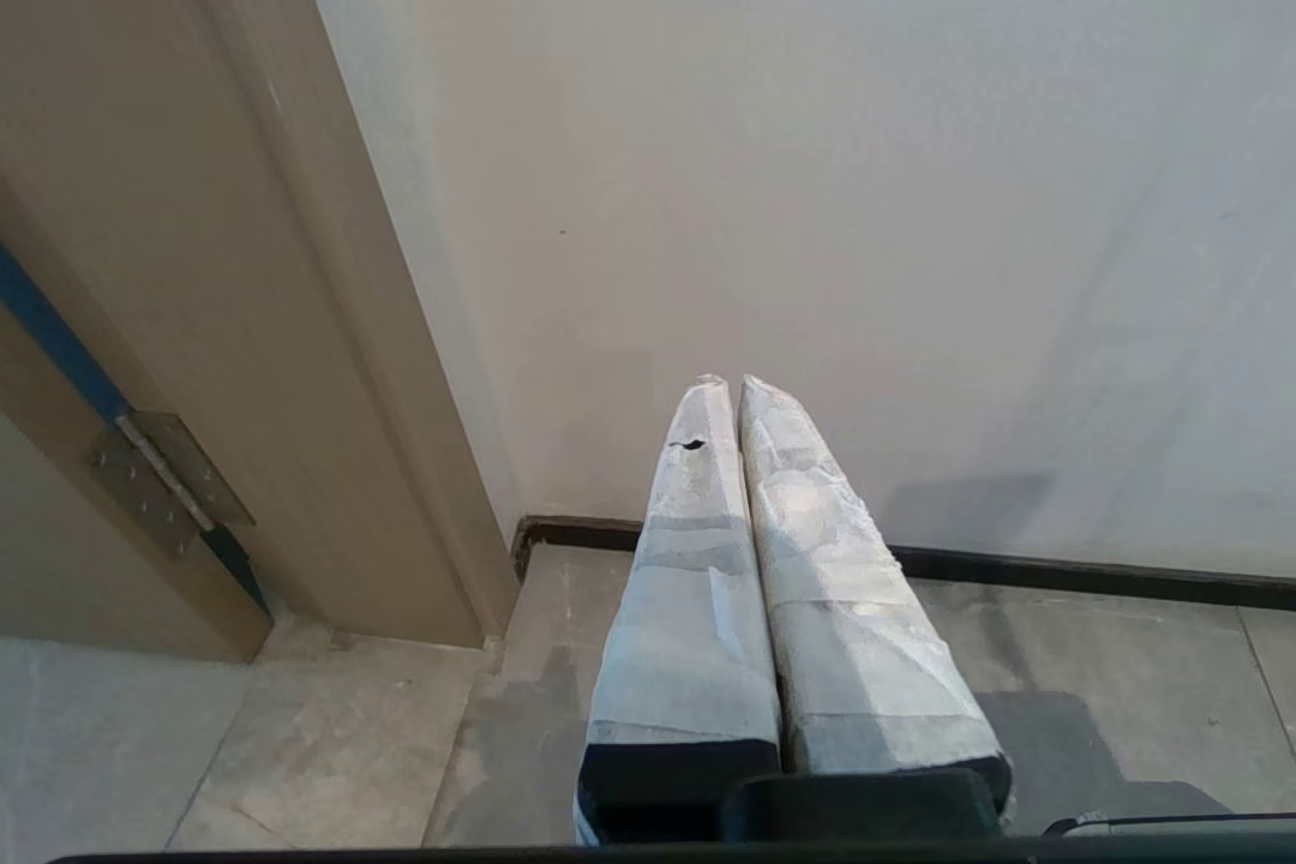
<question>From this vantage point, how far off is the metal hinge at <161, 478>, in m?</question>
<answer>approximately 0.732 m</answer>
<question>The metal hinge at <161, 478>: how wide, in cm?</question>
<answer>approximately 8.7 cm</answer>
